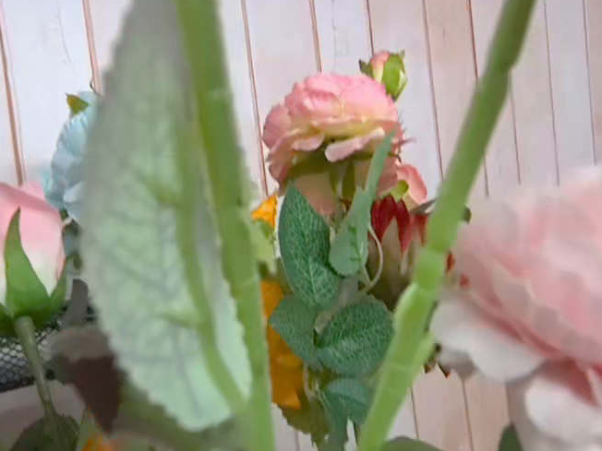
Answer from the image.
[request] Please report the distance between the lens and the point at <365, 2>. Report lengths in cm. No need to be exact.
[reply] 62
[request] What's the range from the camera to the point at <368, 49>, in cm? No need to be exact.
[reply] 62
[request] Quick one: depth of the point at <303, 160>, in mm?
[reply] 304
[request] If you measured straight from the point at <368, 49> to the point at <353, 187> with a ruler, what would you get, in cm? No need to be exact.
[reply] 37
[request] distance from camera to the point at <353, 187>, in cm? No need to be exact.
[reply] 29
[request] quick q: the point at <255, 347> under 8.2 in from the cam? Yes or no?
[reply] Yes.
